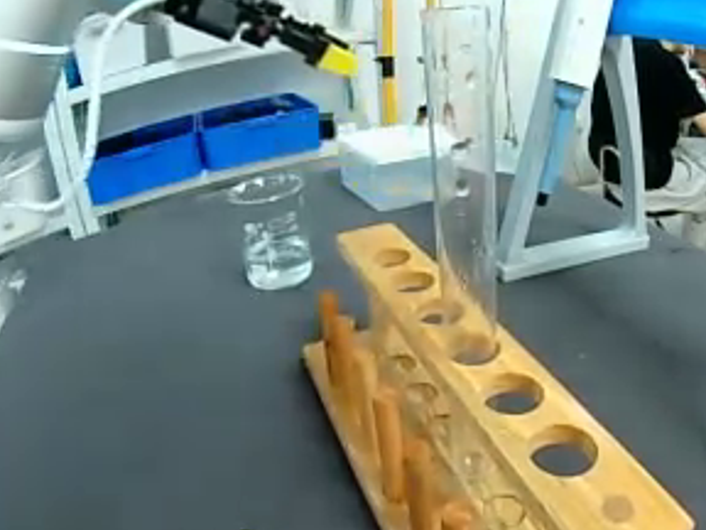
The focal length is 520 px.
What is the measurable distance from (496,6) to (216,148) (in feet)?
5.181

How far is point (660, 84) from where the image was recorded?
1403 mm

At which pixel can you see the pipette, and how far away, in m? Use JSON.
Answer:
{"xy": [562, 33], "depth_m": 0.300}

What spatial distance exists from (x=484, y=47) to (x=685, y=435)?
232 millimetres

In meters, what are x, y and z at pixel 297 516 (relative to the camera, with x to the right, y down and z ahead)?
(-0.030, 0.119, 0.229)

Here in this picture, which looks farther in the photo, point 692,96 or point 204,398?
point 692,96

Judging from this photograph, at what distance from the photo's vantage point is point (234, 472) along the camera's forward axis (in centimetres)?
26.1

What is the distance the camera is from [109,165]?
5.310ft

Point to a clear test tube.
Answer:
(459, 158)

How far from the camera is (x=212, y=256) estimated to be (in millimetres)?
529

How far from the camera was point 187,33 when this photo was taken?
153.9 cm

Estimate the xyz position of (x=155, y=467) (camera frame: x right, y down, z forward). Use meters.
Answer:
(-0.120, 0.111, 0.271)

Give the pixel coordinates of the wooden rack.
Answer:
[479,462]

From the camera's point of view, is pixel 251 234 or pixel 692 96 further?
pixel 692 96

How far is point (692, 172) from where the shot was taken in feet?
5.066

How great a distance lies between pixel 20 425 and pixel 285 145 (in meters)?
1.563

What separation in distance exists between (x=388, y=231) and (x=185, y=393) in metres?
0.172

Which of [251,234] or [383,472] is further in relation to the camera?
[251,234]

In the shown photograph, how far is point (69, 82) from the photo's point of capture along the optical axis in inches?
61.61

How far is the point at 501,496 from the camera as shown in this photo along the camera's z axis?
207 millimetres
